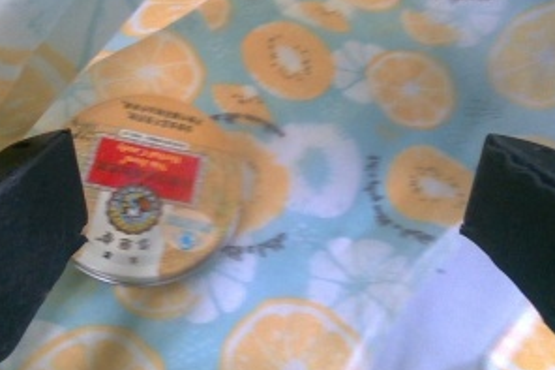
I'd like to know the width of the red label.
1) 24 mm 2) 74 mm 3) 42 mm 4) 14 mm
4) 14 mm
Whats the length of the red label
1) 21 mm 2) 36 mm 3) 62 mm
2) 36 mm
